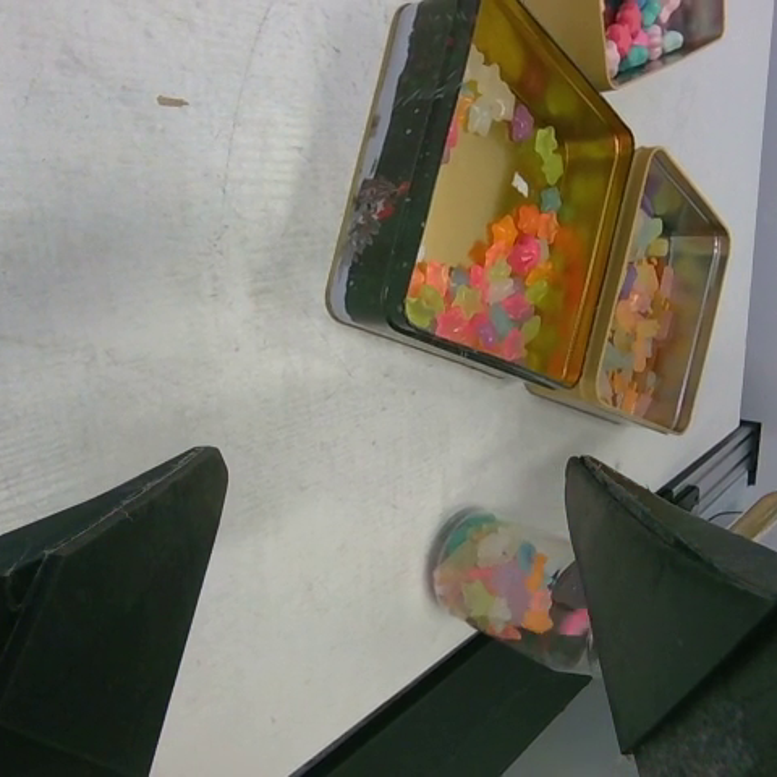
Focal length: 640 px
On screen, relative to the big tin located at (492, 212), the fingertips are lower.
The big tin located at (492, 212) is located 28.0 centimeters from the end effector's fingertips.
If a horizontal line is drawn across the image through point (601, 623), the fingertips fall above it.
